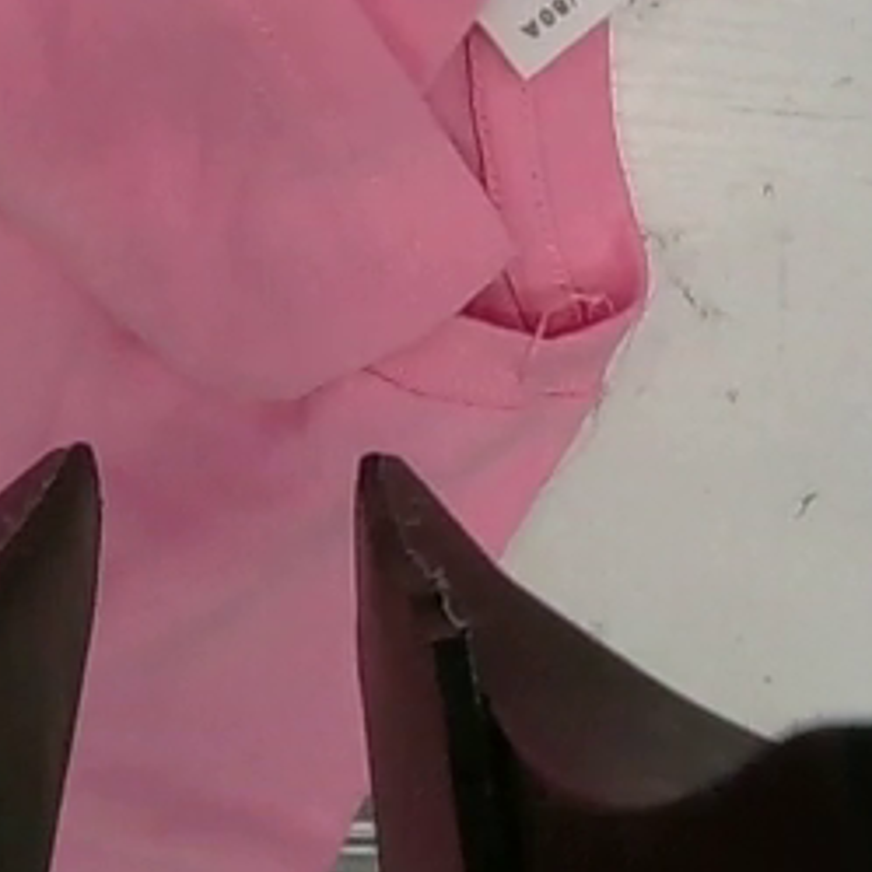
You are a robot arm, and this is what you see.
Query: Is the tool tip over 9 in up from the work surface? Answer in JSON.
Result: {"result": false}
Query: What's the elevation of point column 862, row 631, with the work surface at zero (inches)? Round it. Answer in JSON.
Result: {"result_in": 0}
